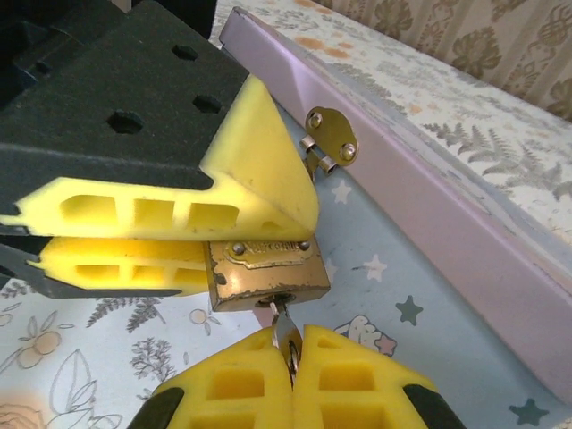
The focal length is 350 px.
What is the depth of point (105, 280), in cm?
9.0
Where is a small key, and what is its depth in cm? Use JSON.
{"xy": [284, 327], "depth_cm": 8.6}
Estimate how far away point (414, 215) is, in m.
0.093
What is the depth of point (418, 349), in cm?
9.5
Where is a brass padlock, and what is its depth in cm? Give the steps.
Position in the image: (268, 273)
Edges: (208, 277), (326, 271)
Size in the image = √((326 − 208)² + (277 − 271)²) = 118 px
Real size ≈ 3.1 cm
Depth = focal length × real size / size in the image = 350 × 3.1 / 118 = 9.2 cm
